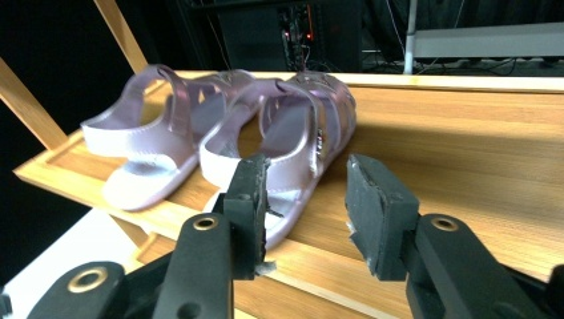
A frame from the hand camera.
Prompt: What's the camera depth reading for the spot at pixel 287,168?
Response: 153 mm

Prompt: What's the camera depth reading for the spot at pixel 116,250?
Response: 429 mm

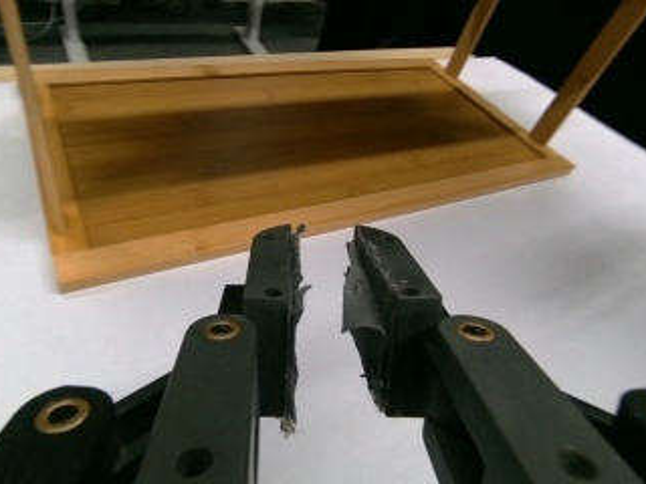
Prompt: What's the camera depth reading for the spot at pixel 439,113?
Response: 468 mm

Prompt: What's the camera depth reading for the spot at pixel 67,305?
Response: 220 mm

